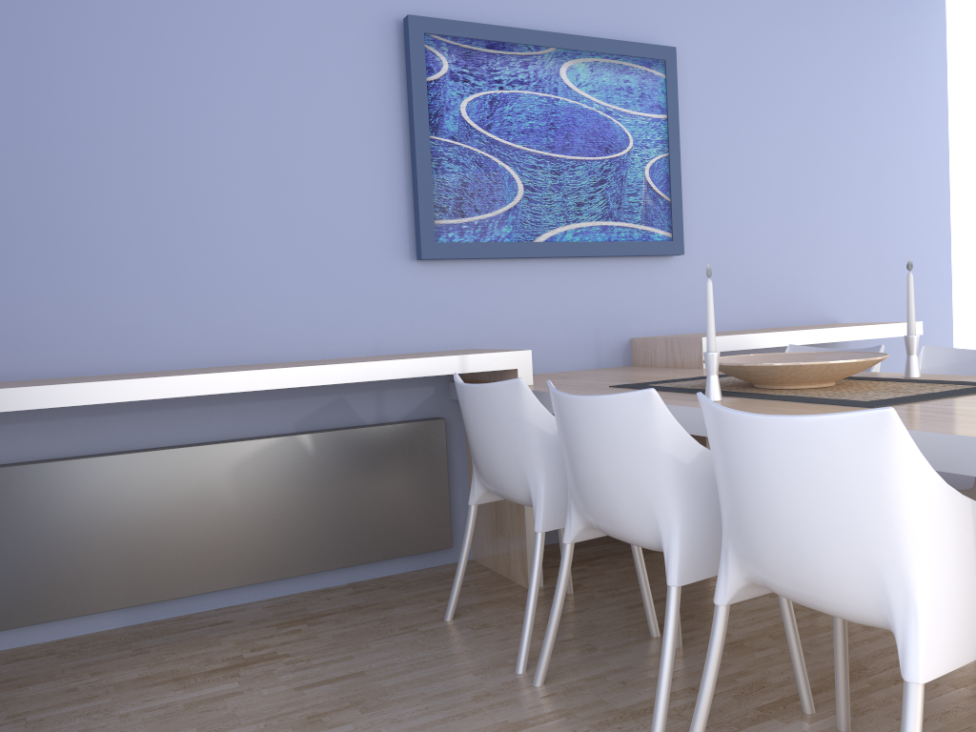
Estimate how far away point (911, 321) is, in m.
2.462
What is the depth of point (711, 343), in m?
2.123
